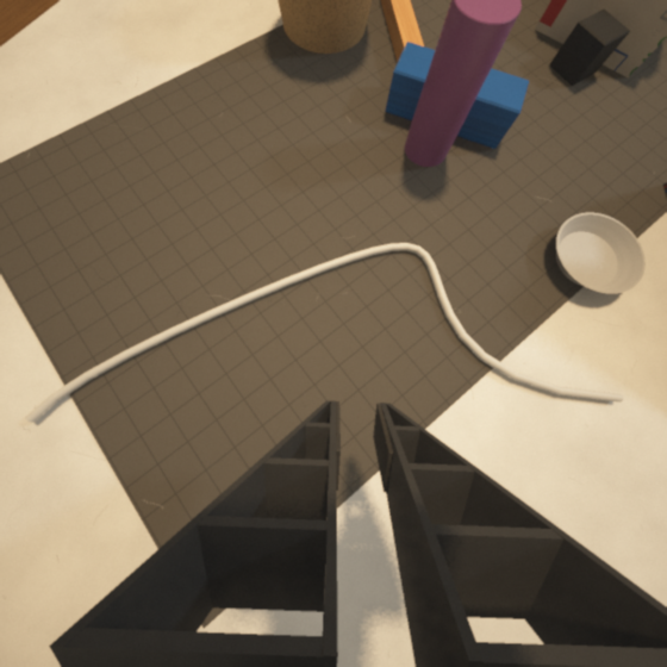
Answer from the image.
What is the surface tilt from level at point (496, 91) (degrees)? About 0 degrees.
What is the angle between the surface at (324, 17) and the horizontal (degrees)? About 83 degrees.
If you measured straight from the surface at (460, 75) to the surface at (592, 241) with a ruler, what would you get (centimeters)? About 14.6 centimeters.
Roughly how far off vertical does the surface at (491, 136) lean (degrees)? About 0 degrees.
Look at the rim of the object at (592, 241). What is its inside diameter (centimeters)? About 5.7 centimeters.
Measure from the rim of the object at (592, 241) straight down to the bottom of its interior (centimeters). About 0.9 centimeters.
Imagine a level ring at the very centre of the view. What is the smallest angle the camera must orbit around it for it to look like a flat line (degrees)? About 77 degrees.
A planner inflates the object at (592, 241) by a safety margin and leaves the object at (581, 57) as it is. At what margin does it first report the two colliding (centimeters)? About 13.5 centimeters.
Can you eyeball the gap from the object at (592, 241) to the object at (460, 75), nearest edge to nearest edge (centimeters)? About 9.5 centimeters.
